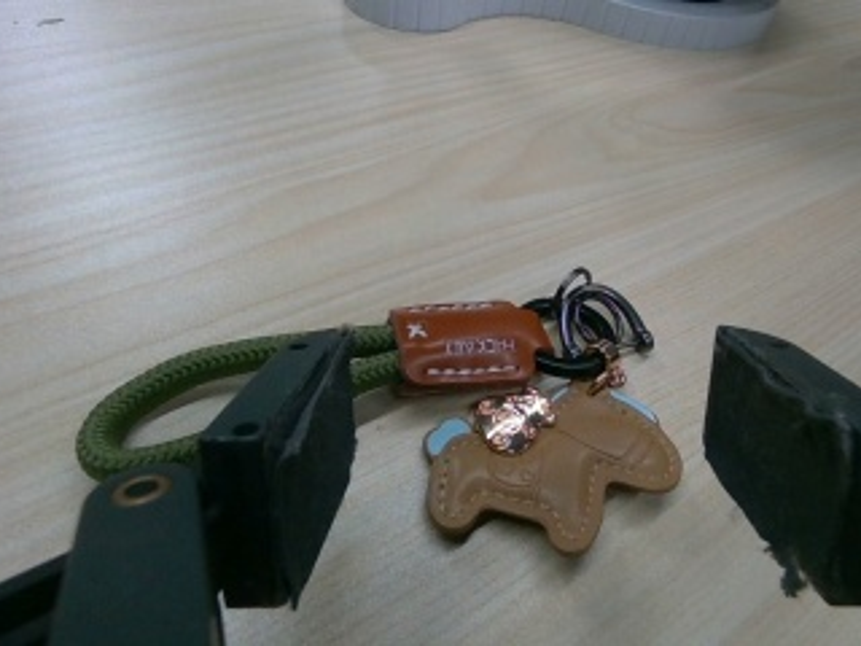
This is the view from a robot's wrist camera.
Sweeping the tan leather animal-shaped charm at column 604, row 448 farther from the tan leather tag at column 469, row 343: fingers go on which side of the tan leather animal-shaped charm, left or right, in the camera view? Left.
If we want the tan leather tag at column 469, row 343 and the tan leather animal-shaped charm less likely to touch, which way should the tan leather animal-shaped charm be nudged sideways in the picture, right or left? Right.
